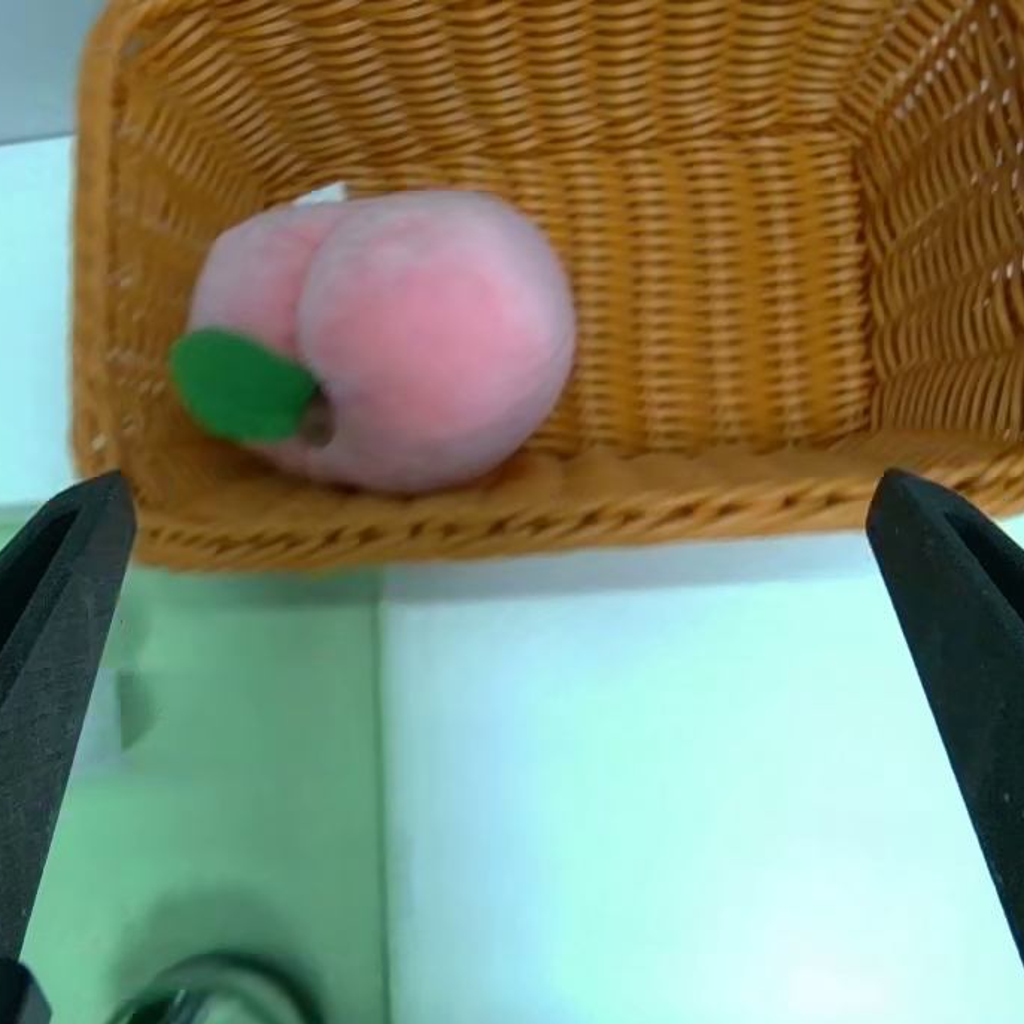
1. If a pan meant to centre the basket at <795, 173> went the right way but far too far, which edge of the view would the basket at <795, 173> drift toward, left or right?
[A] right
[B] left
B
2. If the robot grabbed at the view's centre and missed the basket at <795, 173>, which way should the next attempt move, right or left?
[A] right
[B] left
A
